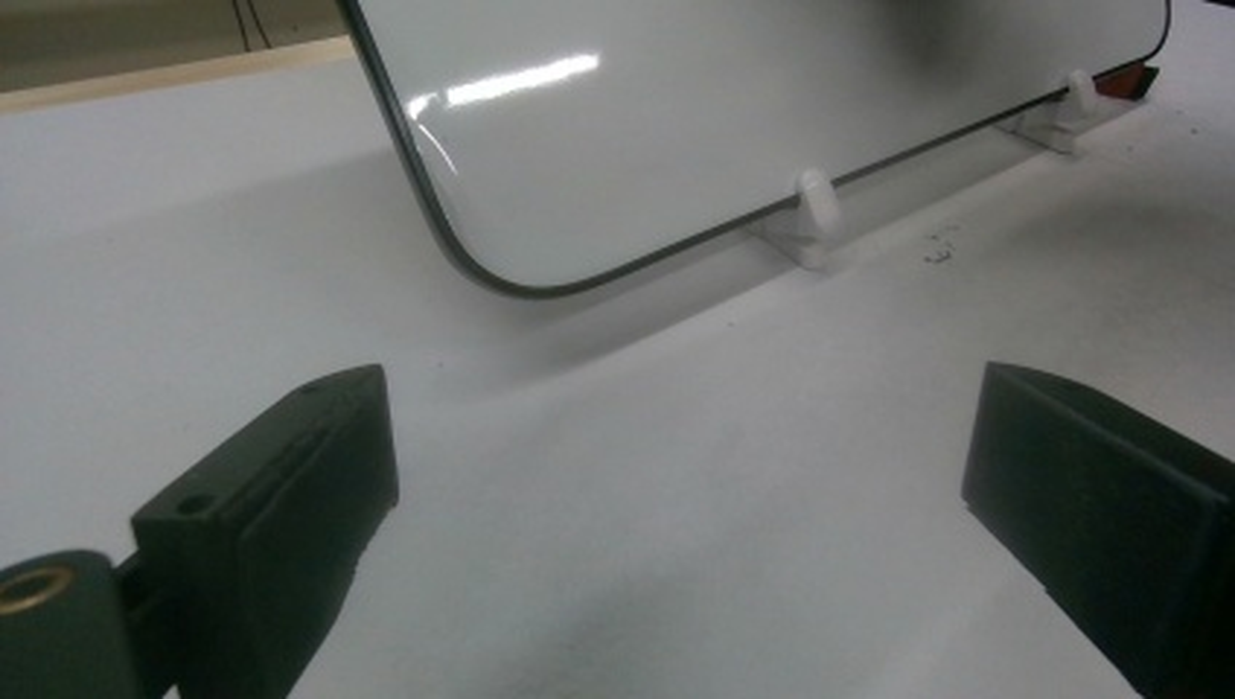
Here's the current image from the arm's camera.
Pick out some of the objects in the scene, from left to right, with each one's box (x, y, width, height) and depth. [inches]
glass panel: [347, 0, 821, 294], 7.1 in
white plastic holder: [749, 169, 96, 102], 8.8 in
white plastic holder: [1002, 70, 99, 84], 11.7 in

